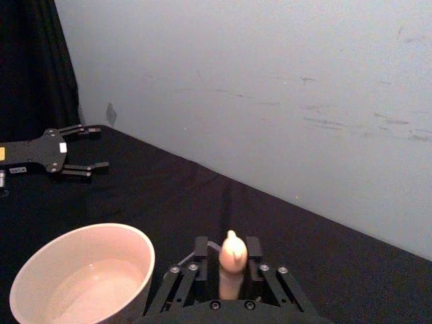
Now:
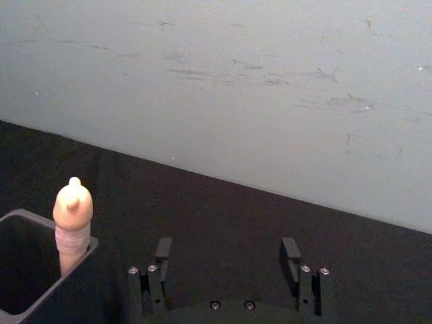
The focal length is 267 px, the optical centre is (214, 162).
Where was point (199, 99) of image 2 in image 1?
[332, 146]
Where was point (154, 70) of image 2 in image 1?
[291, 117]
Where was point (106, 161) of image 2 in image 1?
[236, 192]
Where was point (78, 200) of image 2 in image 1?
moved
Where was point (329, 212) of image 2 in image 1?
out of view
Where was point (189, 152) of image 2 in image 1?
[314, 194]
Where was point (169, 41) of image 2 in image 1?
[308, 94]
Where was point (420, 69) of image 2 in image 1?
out of view
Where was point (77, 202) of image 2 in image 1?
moved
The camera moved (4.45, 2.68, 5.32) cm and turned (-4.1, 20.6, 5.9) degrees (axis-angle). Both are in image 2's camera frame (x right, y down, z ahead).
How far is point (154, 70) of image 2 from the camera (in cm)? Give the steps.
Match in image 1: (291, 117)
Lens distortion: small
Corrected for the turn = (291, 117) rotated by (4.1, -20.6, -5.9) degrees = (188, 96)
Shift in x = 188 - 154 = 34 px
Pixels from centre = 188 - 214 = -26 px
Depth = (focal length × move right - pixels from centre × move ahead) / shift = (267 × 4.45 - (-26) × 5.32) / 34 = (1188.15 - (-138.32)) / 34 = 1326.47 / 34 = 39.0 cm
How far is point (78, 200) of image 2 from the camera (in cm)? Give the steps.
Match in image 1: it moved, so can't triangulate
Estimated depth ≈ 12.3 cm
